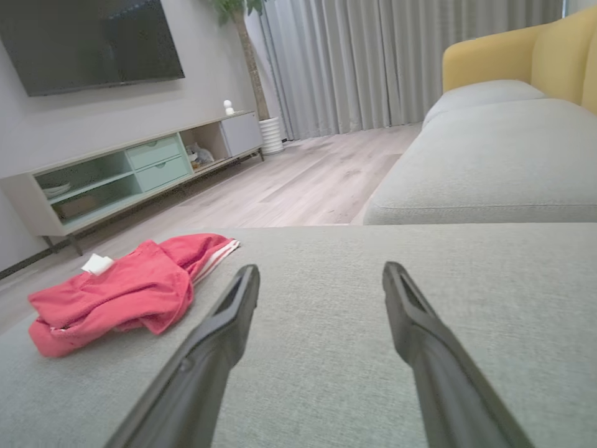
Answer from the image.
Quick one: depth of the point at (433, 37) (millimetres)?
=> 2978
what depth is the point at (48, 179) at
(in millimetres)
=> 1841
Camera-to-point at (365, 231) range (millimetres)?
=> 418
